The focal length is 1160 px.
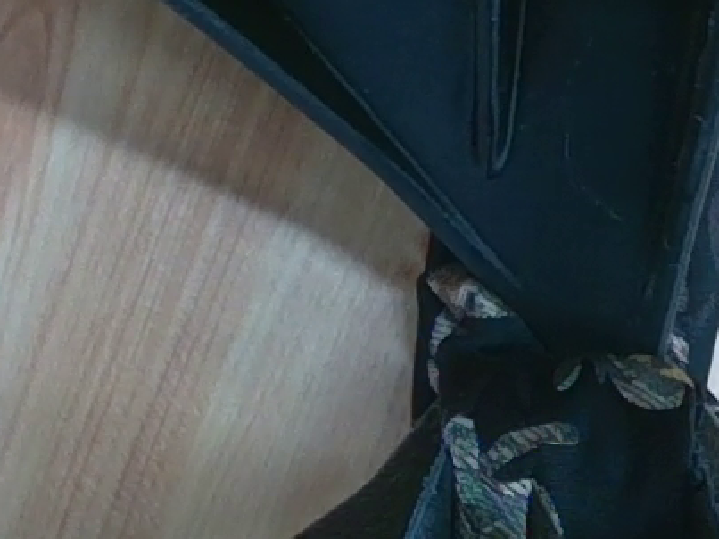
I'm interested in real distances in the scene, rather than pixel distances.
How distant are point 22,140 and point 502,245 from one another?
2.56 inches

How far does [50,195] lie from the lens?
0.158 m

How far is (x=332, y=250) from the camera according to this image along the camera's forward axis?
159mm

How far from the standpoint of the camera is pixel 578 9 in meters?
0.110

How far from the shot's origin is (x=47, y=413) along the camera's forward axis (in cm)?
15.6

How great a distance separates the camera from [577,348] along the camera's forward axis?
0.462 ft

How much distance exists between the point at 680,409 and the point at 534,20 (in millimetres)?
51

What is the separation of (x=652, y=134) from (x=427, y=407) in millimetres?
55

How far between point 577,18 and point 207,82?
0.207 feet

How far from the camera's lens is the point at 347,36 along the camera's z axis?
121mm

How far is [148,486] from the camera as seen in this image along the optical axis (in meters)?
0.156

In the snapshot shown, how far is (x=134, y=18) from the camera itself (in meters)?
0.160

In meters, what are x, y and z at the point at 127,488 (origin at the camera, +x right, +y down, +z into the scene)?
(-0.029, 0.028, 0.155)

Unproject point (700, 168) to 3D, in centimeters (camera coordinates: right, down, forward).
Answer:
(3.5, -1.0, 11.4)

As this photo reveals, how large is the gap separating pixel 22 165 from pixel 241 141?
0.027 m

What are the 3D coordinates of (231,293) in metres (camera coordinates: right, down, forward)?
(-0.016, 0.003, 0.158)

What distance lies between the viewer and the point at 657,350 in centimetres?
13.7
